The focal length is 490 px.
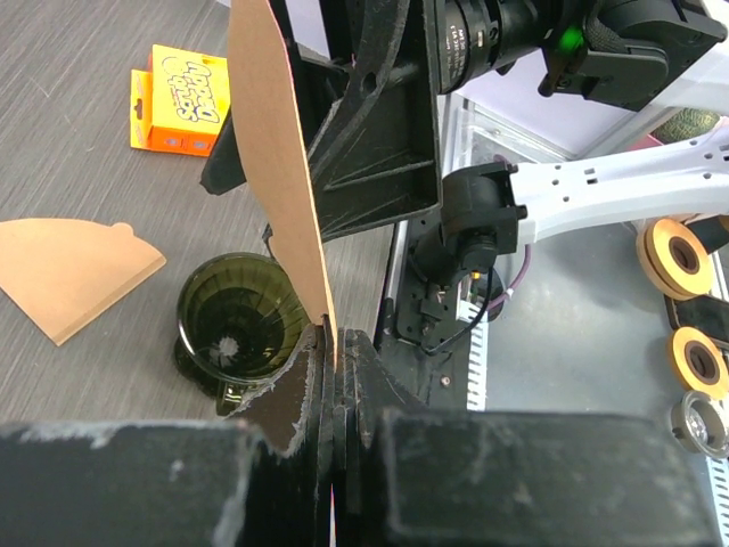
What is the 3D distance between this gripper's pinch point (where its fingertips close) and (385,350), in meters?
0.359

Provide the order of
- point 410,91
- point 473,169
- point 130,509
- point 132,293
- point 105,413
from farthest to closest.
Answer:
point 473,169 > point 132,293 > point 105,413 > point 410,91 > point 130,509

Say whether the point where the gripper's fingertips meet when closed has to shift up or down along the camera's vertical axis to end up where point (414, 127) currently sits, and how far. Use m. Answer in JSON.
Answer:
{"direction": "up", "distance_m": 0.081}

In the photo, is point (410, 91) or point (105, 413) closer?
point (410, 91)

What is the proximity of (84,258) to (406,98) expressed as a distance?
13.27 inches

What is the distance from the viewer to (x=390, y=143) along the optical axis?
0.702 ft

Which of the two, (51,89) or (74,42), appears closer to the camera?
(51,89)

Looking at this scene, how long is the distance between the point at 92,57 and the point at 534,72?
1.844ft

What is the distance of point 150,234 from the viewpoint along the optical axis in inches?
17.65

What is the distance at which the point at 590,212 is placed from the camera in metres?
0.435

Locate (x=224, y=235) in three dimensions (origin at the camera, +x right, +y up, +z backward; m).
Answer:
(-0.138, 0.038, -0.481)

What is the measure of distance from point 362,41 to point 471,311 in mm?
421

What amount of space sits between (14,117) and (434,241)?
0.418m

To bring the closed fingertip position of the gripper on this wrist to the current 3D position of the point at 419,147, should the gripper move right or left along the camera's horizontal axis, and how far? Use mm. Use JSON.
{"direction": "right", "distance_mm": 33}

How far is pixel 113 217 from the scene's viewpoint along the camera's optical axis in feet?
1.443

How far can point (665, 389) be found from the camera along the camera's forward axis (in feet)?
2.147

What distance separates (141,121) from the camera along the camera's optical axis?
49.1cm

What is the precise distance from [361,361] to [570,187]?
38.5 cm

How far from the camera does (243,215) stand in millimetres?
498

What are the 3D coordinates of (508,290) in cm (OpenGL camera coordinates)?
(17.4, -2.0, -60.3)

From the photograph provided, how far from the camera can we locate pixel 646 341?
0.679 meters

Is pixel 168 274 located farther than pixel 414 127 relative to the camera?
Yes

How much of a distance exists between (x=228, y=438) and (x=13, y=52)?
588mm

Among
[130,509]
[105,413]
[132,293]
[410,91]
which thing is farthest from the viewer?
[132,293]

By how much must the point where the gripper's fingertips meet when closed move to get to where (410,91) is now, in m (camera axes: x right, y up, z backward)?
(0.027, 0.093, -0.053)

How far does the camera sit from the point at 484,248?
449mm

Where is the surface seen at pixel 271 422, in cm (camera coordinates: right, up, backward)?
(-1.5, -2.3, -7.7)
